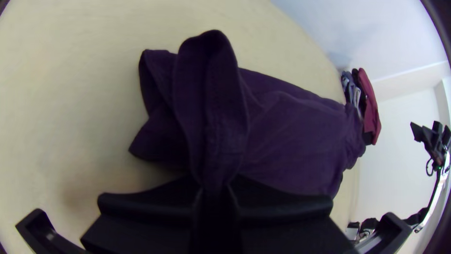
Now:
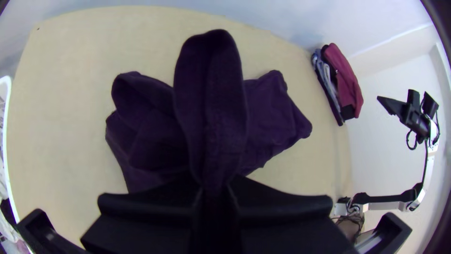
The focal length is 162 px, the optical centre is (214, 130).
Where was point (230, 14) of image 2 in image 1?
[285, 13]
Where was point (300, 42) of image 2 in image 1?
[333, 60]
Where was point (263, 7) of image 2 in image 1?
[317, 16]
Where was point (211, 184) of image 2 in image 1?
on the gripper
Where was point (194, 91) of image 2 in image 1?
moved
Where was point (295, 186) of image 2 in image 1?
[332, 211]
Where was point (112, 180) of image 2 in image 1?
hidden
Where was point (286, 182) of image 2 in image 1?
hidden
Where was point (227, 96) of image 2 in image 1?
moved
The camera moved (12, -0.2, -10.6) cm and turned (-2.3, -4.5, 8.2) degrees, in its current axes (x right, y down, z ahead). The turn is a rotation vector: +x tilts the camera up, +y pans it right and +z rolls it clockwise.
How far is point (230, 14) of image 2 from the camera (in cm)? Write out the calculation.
In image 1: (285, 13)
Lens distortion: too large to triangulate
Estimated depth: about 40.5 cm
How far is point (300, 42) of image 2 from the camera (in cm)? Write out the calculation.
In image 1: (333, 60)
Lens distortion: too large to triangulate
Estimated depth: about 58.6 cm
